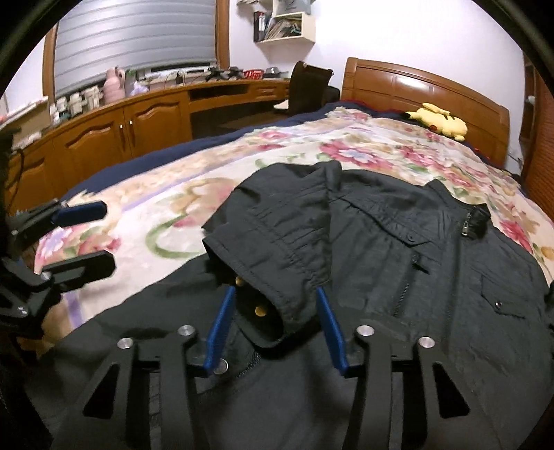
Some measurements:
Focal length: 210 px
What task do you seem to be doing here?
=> Folding or arranging a dark garment
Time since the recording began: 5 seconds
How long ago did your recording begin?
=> The recording began 5 seconds ago.
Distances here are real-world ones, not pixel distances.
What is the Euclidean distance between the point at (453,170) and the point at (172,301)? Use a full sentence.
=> The direct distance between the point at (453,170) and the point at (172,301) works out to 872 mm.
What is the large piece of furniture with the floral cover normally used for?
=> It is normally used for sleeping or resting on.
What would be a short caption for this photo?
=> Robot grippers over dark clothing on a bed
